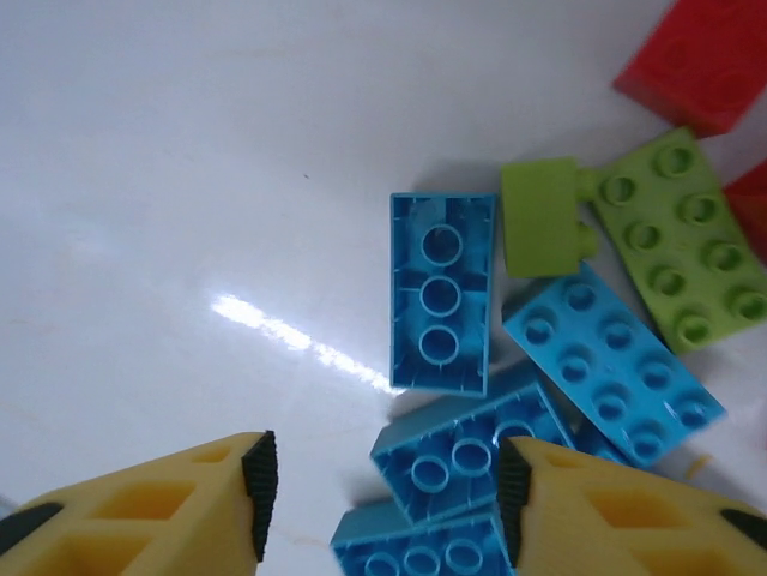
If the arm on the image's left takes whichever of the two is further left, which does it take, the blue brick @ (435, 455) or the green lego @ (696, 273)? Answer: The blue brick
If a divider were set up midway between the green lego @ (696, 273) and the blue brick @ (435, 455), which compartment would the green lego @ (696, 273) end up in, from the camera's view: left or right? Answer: Right
